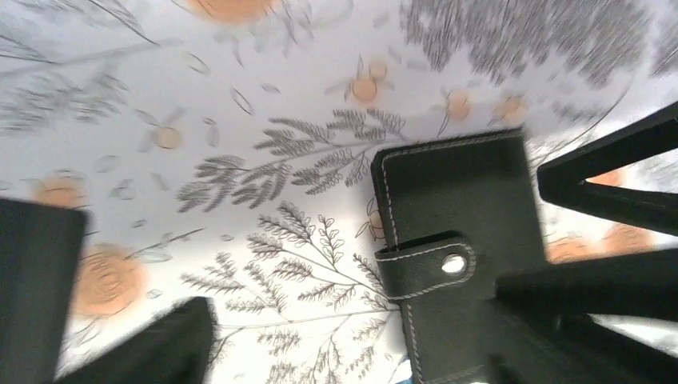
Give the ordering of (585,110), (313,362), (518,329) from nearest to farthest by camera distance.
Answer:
1. (518,329)
2. (313,362)
3. (585,110)

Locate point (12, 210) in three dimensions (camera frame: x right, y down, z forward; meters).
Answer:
(-0.129, 0.007, 0.134)

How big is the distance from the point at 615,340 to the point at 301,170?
4.70 inches

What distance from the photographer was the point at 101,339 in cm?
14.0

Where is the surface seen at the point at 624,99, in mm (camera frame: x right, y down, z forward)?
(154, -50, 186)

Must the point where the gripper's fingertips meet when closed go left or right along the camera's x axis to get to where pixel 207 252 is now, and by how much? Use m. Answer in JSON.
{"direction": "left", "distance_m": 0.059}

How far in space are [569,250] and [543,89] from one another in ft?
0.280

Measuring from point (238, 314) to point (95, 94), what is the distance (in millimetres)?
109

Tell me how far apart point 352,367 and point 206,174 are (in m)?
0.109

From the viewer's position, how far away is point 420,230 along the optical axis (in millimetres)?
147

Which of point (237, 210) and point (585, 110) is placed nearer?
point (237, 210)

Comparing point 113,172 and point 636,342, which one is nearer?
point 636,342

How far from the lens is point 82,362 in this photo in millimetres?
139

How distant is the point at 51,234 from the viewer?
13.7cm

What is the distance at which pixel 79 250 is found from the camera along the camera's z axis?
13.9 cm

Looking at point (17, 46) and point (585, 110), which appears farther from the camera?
point (585, 110)

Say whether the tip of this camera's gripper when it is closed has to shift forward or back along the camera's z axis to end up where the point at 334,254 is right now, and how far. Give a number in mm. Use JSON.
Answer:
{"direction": "forward", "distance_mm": 63}

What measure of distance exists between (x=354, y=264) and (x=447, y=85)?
9.7cm

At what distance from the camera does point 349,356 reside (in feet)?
0.522

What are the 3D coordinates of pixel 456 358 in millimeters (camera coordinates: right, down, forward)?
(50, 72, 148)

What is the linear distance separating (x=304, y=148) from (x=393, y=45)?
6.5cm

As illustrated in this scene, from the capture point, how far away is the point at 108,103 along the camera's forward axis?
141mm

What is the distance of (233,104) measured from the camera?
15.0 cm

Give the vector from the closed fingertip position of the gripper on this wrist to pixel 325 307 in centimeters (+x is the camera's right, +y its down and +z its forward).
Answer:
(-0.9, 1.8, 6.2)

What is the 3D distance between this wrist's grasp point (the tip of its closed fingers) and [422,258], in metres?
0.058

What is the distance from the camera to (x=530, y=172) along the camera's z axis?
159 mm

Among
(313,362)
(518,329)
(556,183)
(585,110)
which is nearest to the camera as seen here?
(518,329)
